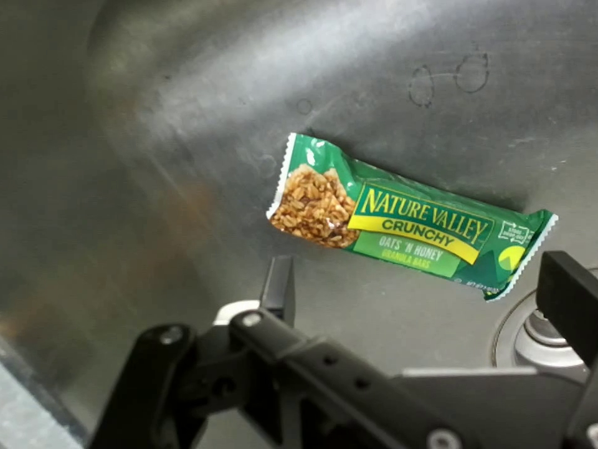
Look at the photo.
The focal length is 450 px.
How far off is the surface at (535, 83) from whoever took this picture? (in mm) Digits only. -> 201
the surface at (234, 391) vs the drain at (544, 337), which is further away -> drain at (544, 337)
Relative to the surface at (335, 366), how far back does the surface at (45, 274) sit? (in mm) Digits only. -> 61
Checking: how far is the green packet at (413, 219) from my camera right now? (in mm) Digits only. -> 210
